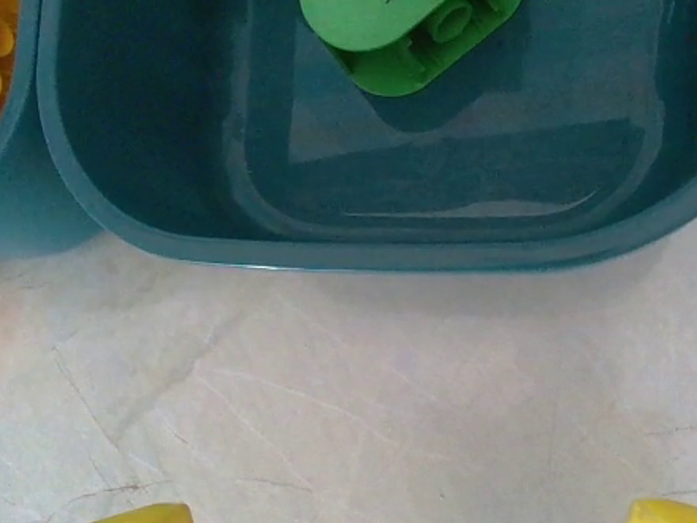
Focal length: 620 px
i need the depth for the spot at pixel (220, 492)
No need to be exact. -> The spot at pixel (220, 492) sits about 20 centimetres away.
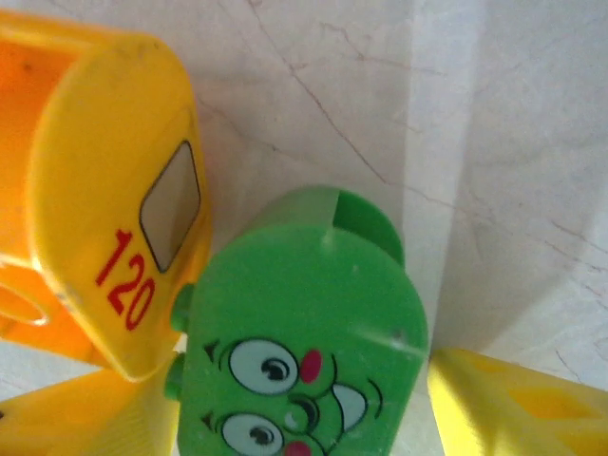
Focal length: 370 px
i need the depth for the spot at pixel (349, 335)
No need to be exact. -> The spot at pixel (349, 335) sits about 6 centimetres away.
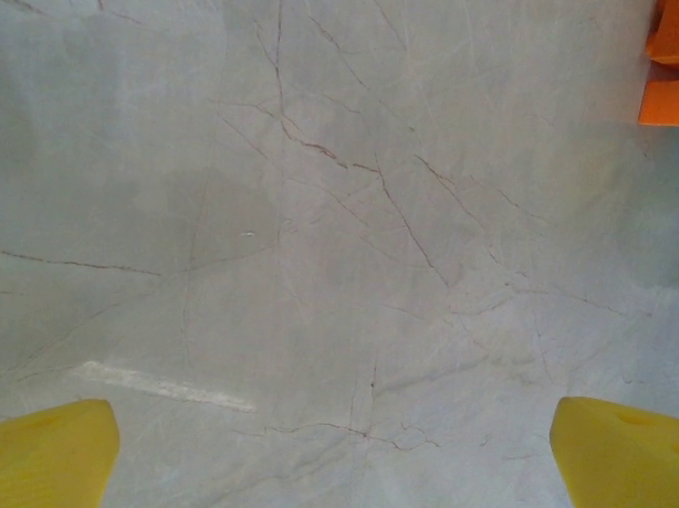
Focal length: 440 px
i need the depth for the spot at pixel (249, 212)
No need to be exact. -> The spot at pixel (249, 212) sits about 12 centimetres away.
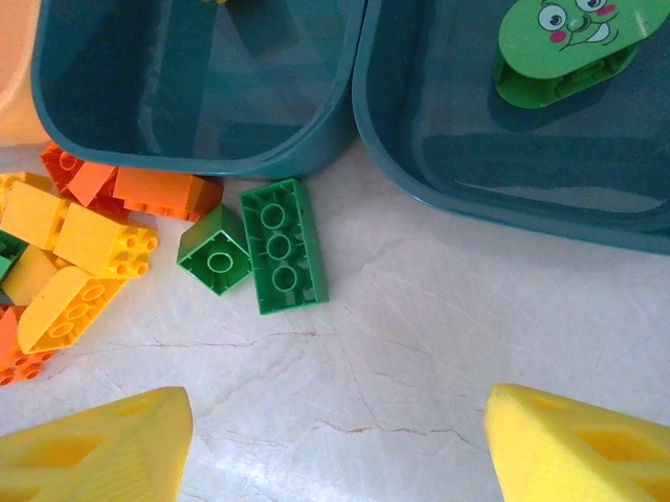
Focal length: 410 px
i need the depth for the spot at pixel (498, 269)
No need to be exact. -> The spot at pixel (498, 269) sits about 20 centimetres away.
